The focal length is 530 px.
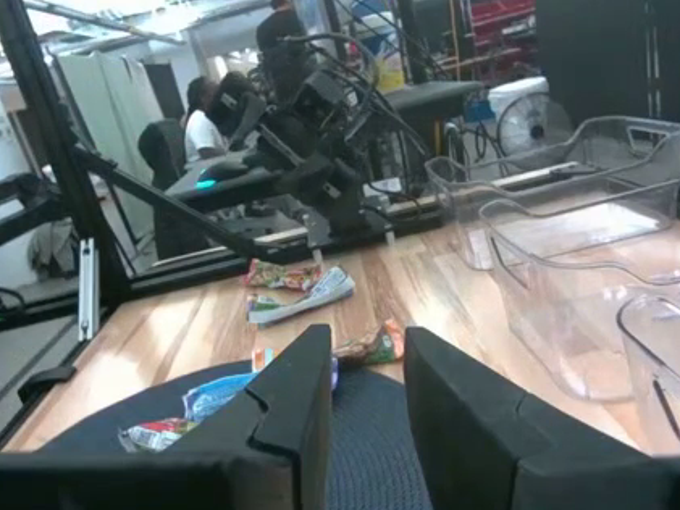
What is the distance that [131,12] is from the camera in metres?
4.08

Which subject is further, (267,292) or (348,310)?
(267,292)

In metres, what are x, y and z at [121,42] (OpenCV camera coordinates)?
(-1.770, -1.722, 4.162)

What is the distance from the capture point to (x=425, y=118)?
54.38 inches

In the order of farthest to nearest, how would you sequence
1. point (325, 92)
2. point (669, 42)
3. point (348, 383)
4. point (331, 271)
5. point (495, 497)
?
point (669, 42), point (331, 271), point (325, 92), point (348, 383), point (495, 497)

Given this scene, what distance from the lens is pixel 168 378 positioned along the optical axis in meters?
0.53

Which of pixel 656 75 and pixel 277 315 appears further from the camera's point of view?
pixel 656 75

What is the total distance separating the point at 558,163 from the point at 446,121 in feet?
2.00

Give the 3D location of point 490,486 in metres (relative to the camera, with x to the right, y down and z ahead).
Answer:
(0.019, 0.029, 0.066)

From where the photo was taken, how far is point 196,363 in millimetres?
542

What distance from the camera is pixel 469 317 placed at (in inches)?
19.89

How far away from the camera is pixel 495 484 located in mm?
65

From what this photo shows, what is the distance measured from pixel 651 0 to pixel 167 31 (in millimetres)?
3337

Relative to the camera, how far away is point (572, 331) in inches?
15.62

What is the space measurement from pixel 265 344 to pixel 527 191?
43.9cm

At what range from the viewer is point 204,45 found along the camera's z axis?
165.03 inches

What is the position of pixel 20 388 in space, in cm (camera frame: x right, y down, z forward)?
(-35.8, 14.9, 56.8)

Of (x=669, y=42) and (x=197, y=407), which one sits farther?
(x=669, y=42)

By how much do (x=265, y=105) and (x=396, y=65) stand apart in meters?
1.08

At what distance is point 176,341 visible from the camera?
606 millimetres

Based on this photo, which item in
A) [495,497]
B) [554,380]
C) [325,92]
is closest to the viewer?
[495,497]

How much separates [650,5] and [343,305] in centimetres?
270.3

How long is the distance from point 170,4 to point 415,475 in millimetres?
4527
